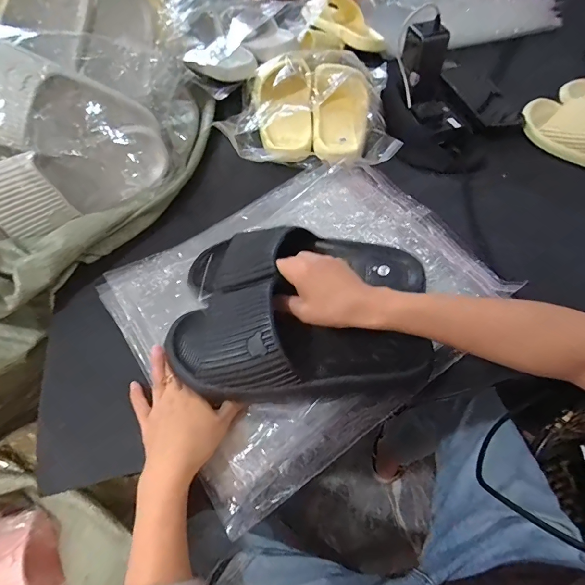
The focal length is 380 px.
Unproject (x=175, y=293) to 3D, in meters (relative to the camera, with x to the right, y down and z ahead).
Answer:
(-0.143, 0.002, 0.462)

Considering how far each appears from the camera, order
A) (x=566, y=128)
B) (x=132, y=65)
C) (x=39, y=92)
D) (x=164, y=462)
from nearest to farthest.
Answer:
1. (x=164, y=462)
2. (x=39, y=92)
3. (x=132, y=65)
4. (x=566, y=128)

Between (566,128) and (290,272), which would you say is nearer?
(290,272)

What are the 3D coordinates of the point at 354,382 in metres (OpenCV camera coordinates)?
(0.061, 0.088, 0.371)

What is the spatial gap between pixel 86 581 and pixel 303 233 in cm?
50.0

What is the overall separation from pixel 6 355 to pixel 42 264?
11.8 centimetres

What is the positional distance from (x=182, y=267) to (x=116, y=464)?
0.752 feet

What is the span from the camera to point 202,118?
663 mm

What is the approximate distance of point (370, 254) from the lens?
460 millimetres

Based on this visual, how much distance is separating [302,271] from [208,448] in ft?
0.608

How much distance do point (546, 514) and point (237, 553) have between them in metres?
0.452

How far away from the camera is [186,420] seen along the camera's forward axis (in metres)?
0.354

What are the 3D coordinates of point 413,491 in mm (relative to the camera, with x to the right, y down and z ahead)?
(340, 558, 1072)

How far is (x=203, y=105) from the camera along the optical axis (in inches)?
27.58

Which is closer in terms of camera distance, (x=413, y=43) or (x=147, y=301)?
(x=147, y=301)

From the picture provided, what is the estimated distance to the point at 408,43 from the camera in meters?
0.600

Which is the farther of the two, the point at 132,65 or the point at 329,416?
the point at 132,65

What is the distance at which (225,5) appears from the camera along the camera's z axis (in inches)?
27.33

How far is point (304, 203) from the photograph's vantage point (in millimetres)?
547

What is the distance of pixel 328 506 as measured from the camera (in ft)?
3.384

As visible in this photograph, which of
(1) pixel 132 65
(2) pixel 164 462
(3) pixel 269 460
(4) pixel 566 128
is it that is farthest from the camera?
(4) pixel 566 128

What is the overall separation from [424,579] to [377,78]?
2.520 feet

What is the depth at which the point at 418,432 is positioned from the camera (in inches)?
31.05
